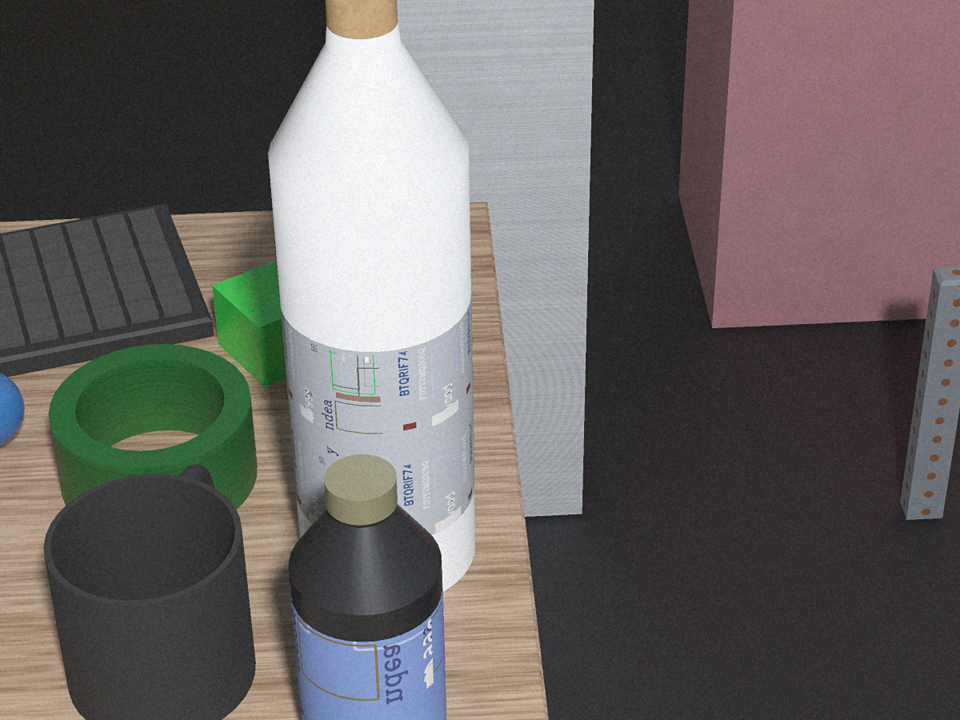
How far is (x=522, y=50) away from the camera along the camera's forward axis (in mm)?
2072

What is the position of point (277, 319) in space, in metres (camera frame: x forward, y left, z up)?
(1.161, 0.111, 0.022)

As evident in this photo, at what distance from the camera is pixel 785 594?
2332mm

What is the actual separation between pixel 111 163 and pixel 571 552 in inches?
41.43

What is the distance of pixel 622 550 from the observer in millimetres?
2391

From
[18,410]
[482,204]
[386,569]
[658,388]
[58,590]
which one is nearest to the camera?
[386,569]

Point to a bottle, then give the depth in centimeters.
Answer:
[378,277], 92.1 centimeters

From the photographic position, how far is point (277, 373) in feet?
3.872

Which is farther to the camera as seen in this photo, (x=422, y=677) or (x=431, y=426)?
(x=431, y=426)

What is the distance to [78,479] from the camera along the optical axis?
3.511 feet

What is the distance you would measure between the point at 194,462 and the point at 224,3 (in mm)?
2496

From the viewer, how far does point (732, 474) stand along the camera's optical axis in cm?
249.4

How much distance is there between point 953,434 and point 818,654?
0.976 ft

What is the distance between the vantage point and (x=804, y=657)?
2.254 meters

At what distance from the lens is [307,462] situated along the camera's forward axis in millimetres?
1004

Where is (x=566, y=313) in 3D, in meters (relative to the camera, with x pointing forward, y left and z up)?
(2.265, -0.092, 0.050)

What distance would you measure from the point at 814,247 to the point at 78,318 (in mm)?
1592

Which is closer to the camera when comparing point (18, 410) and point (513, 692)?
point (513, 692)
